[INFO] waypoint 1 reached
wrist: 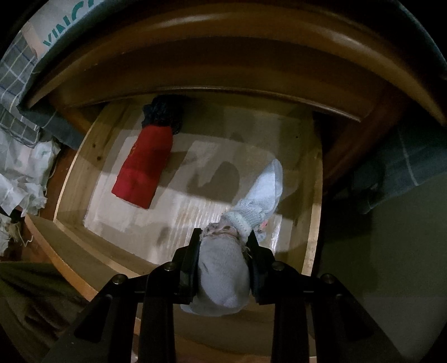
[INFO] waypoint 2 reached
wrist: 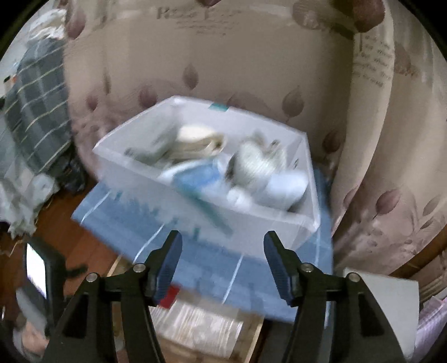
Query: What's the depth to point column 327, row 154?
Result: 43.8 centimeters.
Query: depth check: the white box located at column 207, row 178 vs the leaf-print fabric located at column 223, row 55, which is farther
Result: The leaf-print fabric.
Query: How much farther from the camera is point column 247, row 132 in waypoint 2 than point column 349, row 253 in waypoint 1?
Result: 13.4 centimeters.
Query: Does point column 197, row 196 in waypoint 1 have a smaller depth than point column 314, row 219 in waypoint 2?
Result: No.
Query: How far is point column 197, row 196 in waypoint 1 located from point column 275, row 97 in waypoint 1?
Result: 16.5 centimeters.
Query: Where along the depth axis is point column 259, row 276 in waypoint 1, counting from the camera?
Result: 7.6 centimeters.
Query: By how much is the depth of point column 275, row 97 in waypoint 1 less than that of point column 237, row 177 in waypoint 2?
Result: 15.7 centimeters.
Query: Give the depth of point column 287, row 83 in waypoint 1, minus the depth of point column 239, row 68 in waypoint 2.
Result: -25.5 centimeters.
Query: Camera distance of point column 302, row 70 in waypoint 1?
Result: 8.0 centimeters.
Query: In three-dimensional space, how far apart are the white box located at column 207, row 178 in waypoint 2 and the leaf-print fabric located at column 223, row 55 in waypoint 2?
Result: 34.9 centimeters.
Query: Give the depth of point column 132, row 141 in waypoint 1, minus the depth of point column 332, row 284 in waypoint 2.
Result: 22.8 centimeters.
